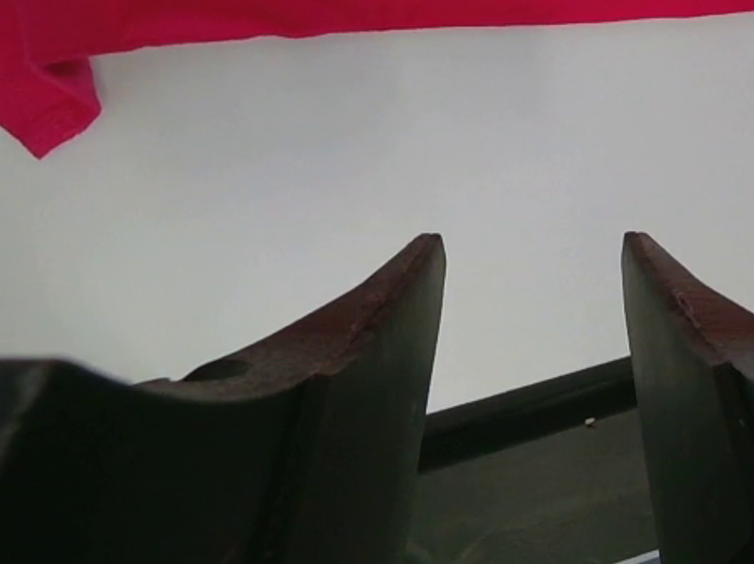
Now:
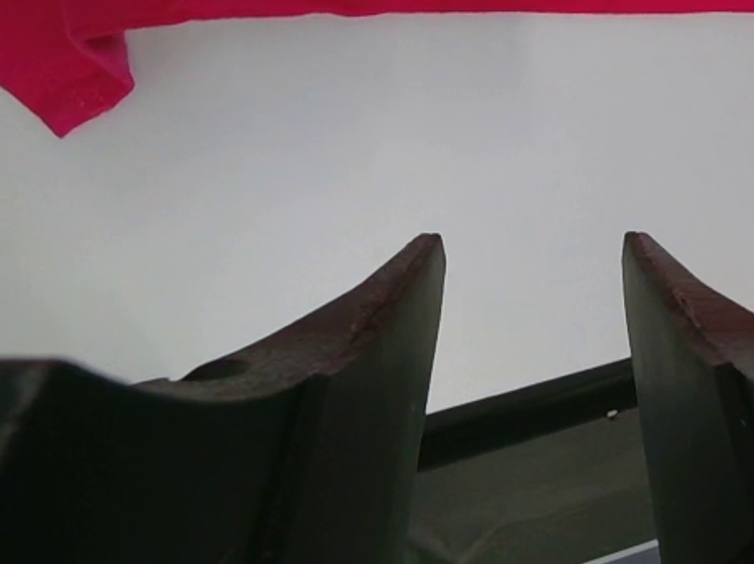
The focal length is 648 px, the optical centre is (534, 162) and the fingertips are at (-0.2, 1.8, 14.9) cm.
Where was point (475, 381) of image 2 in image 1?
[473, 382]
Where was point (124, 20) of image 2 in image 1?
[79, 49]
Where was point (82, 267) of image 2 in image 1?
[69, 277]
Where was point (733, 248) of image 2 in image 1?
[713, 249]
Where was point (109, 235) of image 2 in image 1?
[91, 248]
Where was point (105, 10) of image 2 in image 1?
[62, 41]
